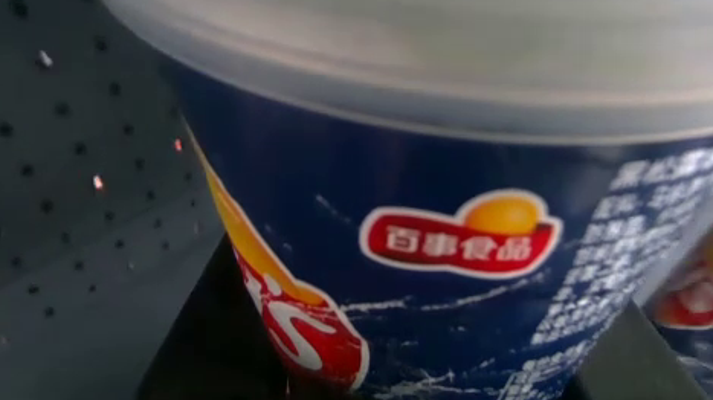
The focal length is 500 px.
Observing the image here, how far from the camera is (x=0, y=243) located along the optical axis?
0.241 meters

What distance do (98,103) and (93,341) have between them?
159 millimetres

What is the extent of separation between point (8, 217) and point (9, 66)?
7.8cm

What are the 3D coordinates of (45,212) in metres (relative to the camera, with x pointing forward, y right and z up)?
(0.248, -0.156, -0.007)

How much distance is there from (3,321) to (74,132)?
4.58 inches

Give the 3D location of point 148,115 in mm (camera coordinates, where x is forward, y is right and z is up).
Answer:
(258, -108, 44)

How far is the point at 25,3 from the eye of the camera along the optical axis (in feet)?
0.621

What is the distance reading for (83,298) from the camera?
29.5cm

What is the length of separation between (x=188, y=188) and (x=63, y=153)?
0.081 meters

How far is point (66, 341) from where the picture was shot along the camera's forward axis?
0.300m

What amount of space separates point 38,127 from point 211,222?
0.133m

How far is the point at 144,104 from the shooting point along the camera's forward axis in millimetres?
252

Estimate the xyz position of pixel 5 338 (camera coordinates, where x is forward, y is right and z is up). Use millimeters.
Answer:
(272, -193, -76)

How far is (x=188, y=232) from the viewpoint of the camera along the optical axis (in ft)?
1.070

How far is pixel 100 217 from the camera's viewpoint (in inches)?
10.76

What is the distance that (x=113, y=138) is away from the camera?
25.1 centimetres

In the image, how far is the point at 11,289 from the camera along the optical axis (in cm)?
25.9
